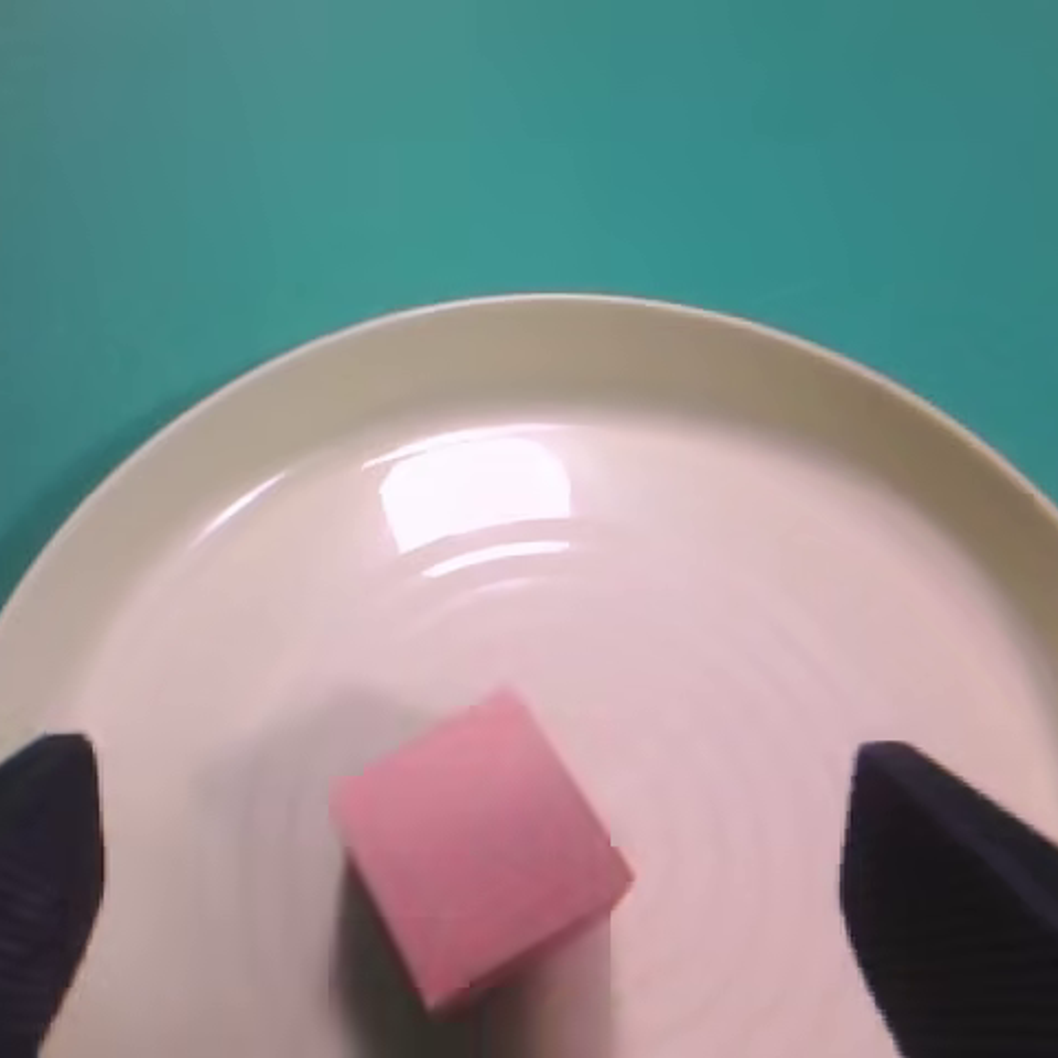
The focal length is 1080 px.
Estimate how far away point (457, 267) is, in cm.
23.6
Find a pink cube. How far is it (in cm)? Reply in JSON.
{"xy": [477, 845], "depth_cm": 13.9}
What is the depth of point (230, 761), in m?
0.178
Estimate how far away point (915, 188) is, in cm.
24.8
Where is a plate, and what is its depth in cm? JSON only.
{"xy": [759, 441], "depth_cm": 20.5}
